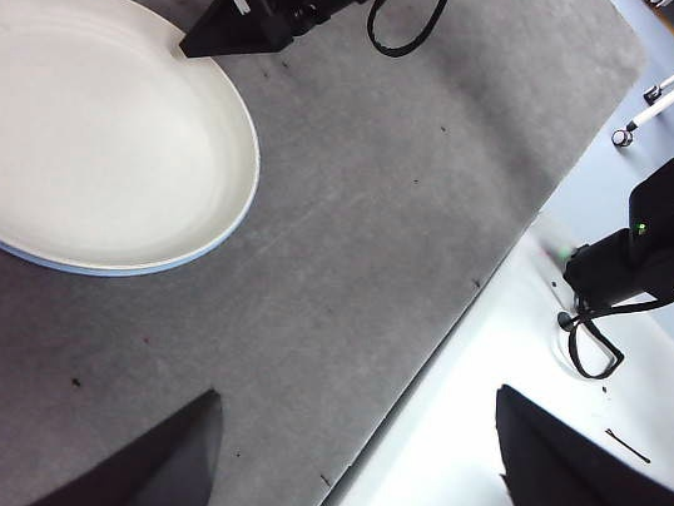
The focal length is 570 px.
How far away does point (565, 61) sit from the point where this was shot?
a: 172.1 centimeters
b: 111.7 centimeters
c: 265.1 centimeters
d: 72.5 centimeters
Answer:
d
Between point (10, 49) and point (466, 358), what's the distance?
a: 72.1 centimeters
b: 135.1 centimeters
c: 38.4 centimeters
d: 20.5 centimeters
Answer:
c
Which of these two is further from the camera: point (39, 1), point (466, 358)?
a: point (466, 358)
b: point (39, 1)
Answer:
a
Is the pale floor located at (476, 441) nearer to the camera than point (10, 49), or the other way round?
a: the pale floor located at (476, 441)
b: point (10, 49)
Answer:
b
From where the camera sits, does point (276, 30) lie nearer than point (378, 85)?
a: Yes
b: No
Answer:
a
